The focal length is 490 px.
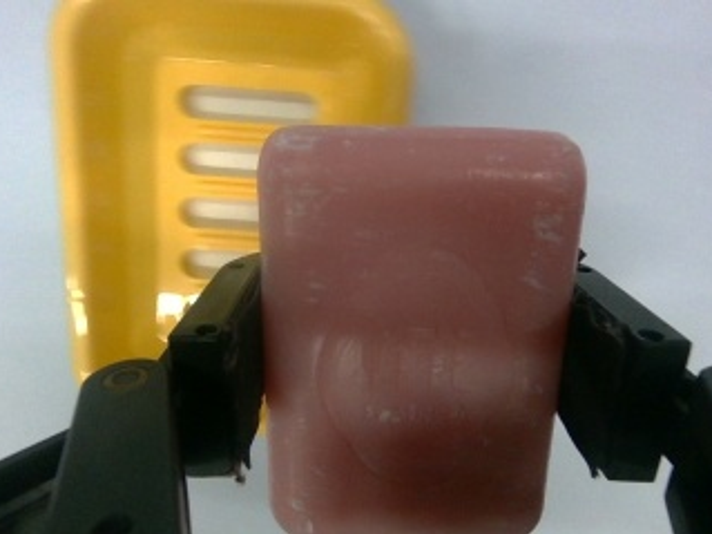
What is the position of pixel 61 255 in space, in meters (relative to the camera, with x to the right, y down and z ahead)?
(-0.105, -0.004, 0.171)

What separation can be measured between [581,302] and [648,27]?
133 millimetres

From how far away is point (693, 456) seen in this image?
63 millimetres

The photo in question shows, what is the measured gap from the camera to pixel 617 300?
78mm

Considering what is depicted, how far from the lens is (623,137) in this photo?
16.9cm

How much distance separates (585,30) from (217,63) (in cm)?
11.9

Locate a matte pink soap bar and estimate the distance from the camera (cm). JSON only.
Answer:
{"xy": [425, 336], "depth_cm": 6.9}

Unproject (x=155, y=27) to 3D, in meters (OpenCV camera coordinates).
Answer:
(-0.056, -0.066, 0.134)

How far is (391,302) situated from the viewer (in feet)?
0.22

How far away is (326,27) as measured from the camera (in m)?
0.13

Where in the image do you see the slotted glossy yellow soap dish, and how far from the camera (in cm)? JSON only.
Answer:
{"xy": [228, 101], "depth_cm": 15.1}

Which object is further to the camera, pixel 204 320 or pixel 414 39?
pixel 414 39

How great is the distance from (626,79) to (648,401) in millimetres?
137

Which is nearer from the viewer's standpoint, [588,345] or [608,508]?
[588,345]

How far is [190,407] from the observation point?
2.72 inches

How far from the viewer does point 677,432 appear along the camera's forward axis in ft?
0.22

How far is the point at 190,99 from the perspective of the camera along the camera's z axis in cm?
14.9

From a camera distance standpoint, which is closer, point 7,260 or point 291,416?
point 291,416

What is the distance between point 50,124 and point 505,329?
16.3 cm
